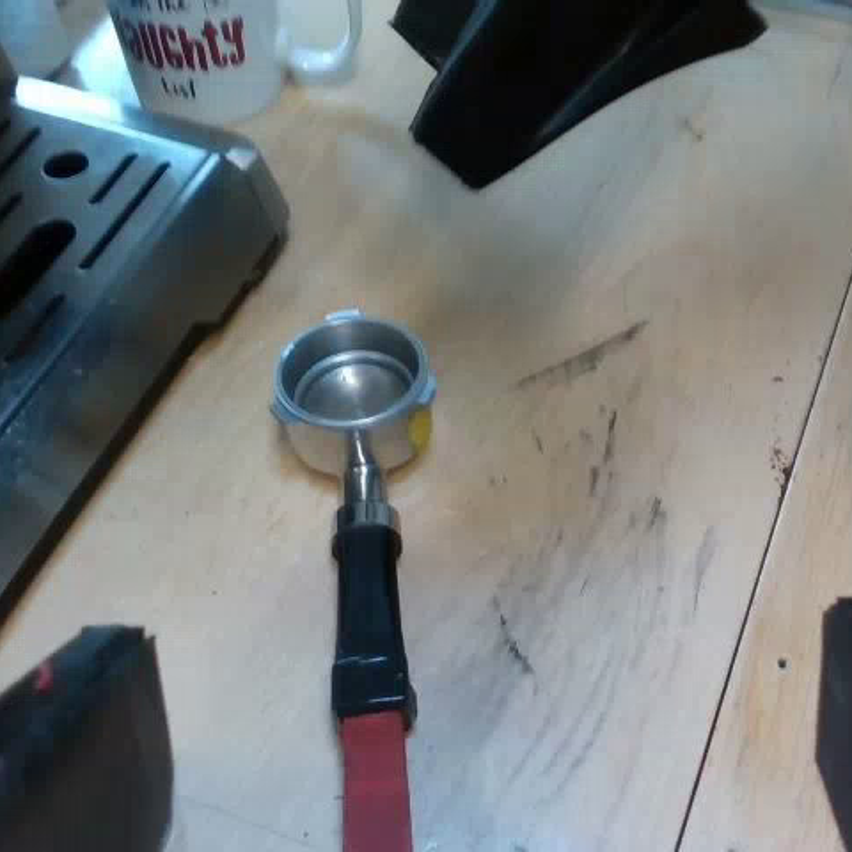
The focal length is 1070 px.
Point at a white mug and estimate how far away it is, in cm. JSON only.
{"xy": [208, 61], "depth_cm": 52.1}
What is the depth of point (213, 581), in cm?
40.3
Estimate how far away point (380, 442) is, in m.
0.411
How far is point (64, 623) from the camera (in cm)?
39.3
